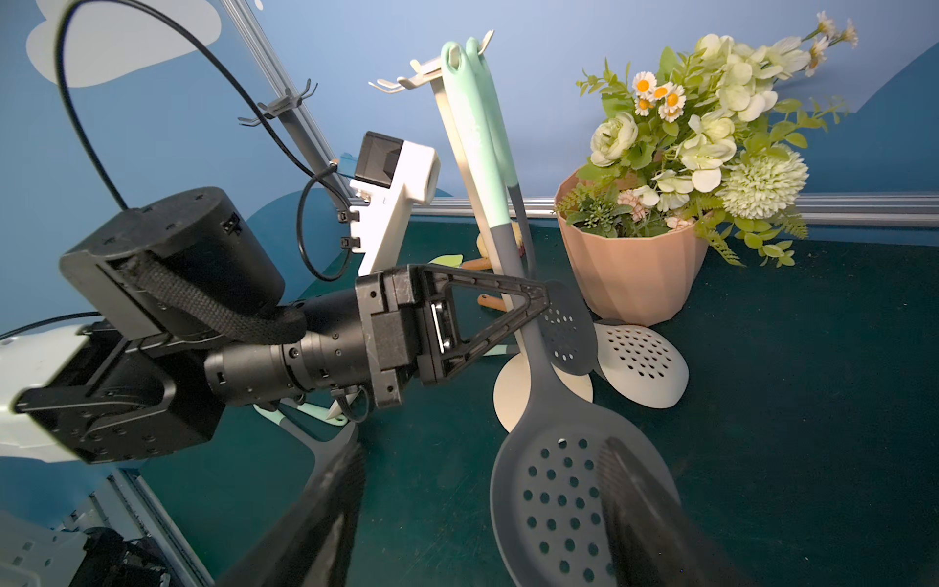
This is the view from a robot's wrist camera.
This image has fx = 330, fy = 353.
Prompt: Determine if the end effector, advanced 60 centimetres along its pointing direction, would still be short of the pink ribbed flowerpot.
a) No
b) Yes
Response: a) No

